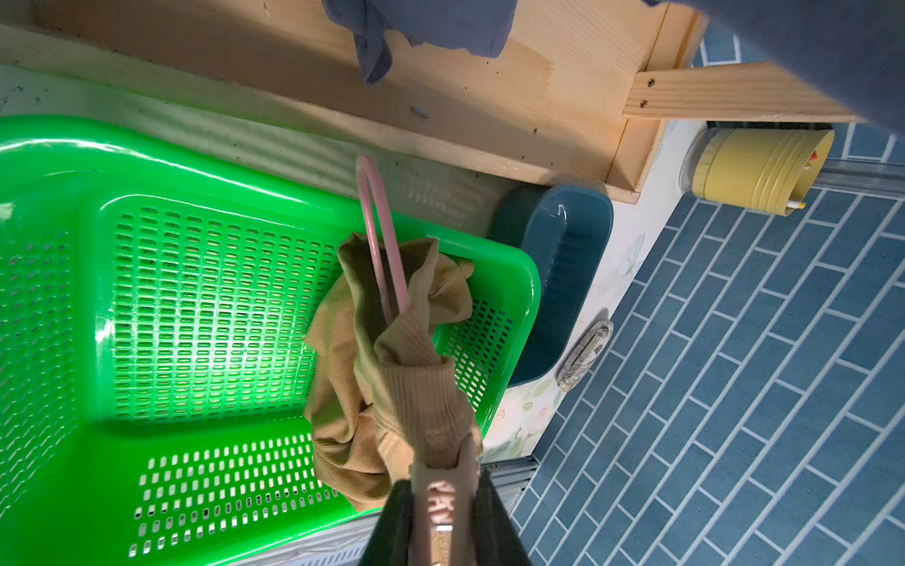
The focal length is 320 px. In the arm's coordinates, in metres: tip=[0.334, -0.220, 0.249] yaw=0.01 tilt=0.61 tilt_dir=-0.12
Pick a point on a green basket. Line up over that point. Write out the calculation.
Green basket: pixel (171, 266)
Where the gripper would land: (280, 243)
Gap right in the image ≈ -0.072 m
Gap up in the image ≈ -0.001 m
Image right, in the arm's axes = (cos(yaw), sin(yaw)) = (cos(0.01), sin(0.01)) = (1.000, 0.010)
Image up, in the arm's axes = (-sin(yaw), cos(yaw)) = (-0.010, 1.000)
Move = gap right × image right + gap up × image up = -0.072 × (1.000, 0.010) + (-0.001) × (-0.010, 1.000) = (-0.072, -0.002) m
Target = tip + move = (0.334, -0.220) + (-0.072, -0.002) = (0.262, -0.222) m
Length of the move = √((-0.072)² + (-0.002)²) = 0.072 m
Lined up before the move (within 0.02 m)? 0.072 ≥ 0.02, so no
